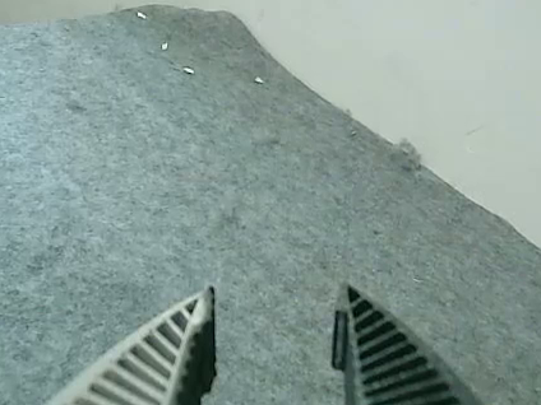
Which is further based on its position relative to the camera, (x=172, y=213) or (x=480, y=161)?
(x=480, y=161)

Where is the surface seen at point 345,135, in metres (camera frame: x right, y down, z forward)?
(0.054, -0.049, 0.417)

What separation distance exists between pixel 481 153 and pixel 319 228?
0.20 m

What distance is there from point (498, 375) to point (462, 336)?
0.03 m

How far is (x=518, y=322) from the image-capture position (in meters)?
0.34

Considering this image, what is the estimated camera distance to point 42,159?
0.31 metres

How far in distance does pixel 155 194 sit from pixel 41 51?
0.439ft

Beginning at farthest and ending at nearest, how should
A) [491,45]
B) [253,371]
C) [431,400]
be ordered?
[491,45] > [253,371] > [431,400]

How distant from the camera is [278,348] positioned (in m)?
0.27

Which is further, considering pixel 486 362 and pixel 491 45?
pixel 491 45

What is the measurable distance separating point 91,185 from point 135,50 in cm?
14.4

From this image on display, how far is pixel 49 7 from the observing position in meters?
0.66

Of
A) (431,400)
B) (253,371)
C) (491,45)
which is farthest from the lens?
(491,45)

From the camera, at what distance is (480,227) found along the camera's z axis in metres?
0.39

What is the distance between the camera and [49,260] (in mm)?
266

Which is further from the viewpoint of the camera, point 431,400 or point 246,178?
point 246,178

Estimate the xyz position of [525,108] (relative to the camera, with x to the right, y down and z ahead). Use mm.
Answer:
(197, -72, 446)

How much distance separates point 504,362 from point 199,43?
0.31 meters

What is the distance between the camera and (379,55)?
1.588ft

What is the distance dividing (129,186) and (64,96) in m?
0.08

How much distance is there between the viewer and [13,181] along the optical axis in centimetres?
29.2

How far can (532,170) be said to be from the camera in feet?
1.49

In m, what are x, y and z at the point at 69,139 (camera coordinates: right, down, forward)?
(-0.113, -0.035, 0.327)
